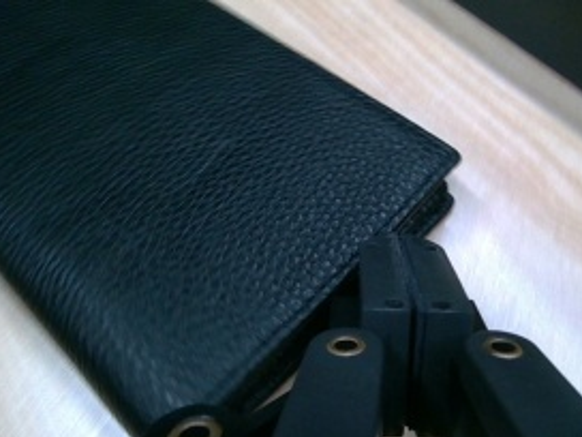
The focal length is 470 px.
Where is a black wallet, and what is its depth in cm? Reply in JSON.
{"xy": [172, 176], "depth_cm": 10.8}
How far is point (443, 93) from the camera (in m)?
0.145
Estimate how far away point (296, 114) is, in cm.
11.8
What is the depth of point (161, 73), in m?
0.129
